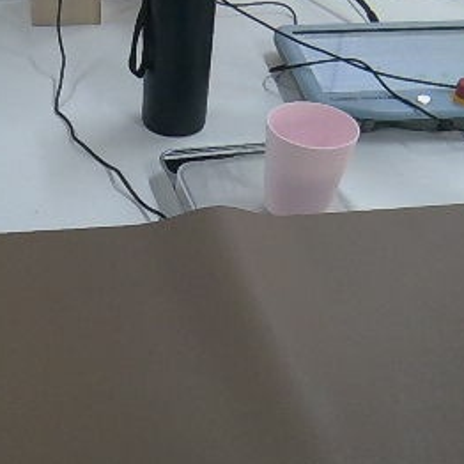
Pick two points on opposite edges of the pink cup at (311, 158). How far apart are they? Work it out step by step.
Real size ≈ 6.5 cm
Opposite edges: (267, 156), (348, 160)
Apparent size = √((348 − 267)² + (160 − 156)²) = 81 px
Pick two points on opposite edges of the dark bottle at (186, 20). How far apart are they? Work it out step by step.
Real size ≈ 7.2 cm
Opposite edges: (141, 17), (213, 23)
Apparent size = √((213 − 141)² + (23 − 17)²) = 72 px
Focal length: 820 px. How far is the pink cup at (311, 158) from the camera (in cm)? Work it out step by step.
Distance from the camera = focal length × real size / apparent size = 820 × 6.5 / 81 = 65.8 cm
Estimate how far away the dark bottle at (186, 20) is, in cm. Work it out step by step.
Distance from the camera = focal length × real size / apparent size = 820 × 7.2 / 72 = 82.0 cm
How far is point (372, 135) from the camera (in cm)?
90.8
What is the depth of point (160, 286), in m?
0.547
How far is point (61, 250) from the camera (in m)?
0.571
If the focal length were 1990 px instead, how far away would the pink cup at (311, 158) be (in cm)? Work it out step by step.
Distance from the camera = focal length × real size / apparent size = 1990 × 6.5 / 81 = 159.7 cm
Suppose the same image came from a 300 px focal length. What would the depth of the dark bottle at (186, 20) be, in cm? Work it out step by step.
Distance from the camera = focal length × real size / apparent size = 300 × 7.2 / 72 = 30.0 cm
